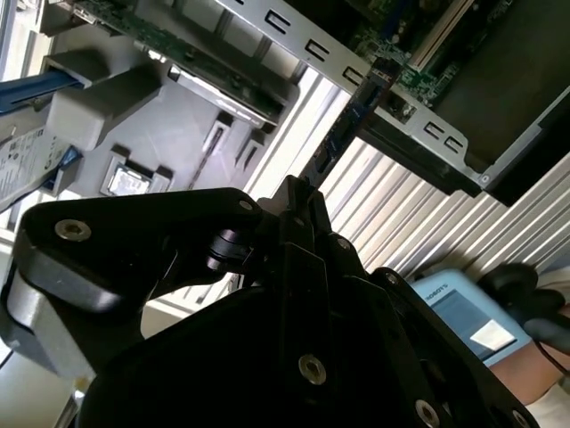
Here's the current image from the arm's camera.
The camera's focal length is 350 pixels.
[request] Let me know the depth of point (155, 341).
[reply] 64 mm.
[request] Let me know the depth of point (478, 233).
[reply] 431 mm.
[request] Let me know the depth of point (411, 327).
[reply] 103 mm.
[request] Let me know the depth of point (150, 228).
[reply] 82 mm.
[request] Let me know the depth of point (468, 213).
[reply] 417 mm.
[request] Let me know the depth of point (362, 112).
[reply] 142 mm.
